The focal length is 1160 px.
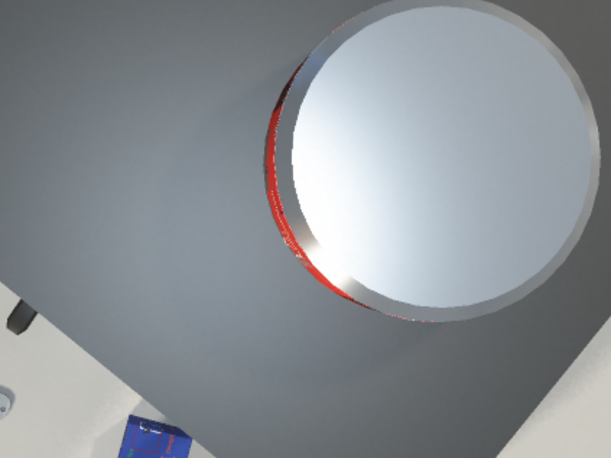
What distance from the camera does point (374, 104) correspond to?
0.301 m

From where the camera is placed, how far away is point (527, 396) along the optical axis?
342mm

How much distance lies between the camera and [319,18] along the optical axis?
0.334 m

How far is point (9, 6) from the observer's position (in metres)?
0.322

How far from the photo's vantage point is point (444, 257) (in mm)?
303

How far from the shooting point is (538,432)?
2.920 ft

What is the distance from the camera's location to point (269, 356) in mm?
332

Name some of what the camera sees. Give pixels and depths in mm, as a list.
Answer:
- can (432, 159): 303 mm

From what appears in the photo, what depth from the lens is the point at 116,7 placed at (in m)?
0.326
